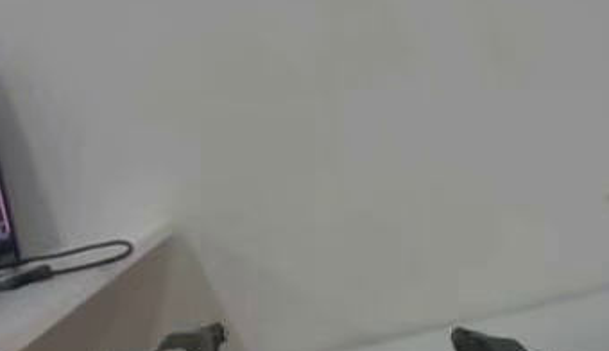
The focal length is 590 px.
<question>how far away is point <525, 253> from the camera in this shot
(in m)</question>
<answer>0.655 meters</answer>
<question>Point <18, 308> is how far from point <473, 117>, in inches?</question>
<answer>18.8 inches</answer>
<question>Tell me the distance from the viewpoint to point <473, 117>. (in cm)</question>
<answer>64.3 centimeters</answer>
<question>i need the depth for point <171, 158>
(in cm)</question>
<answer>70.4 centimeters</answer>
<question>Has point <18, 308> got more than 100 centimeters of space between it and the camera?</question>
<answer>No</answer>
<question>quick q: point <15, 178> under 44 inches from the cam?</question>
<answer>Yes</answer>
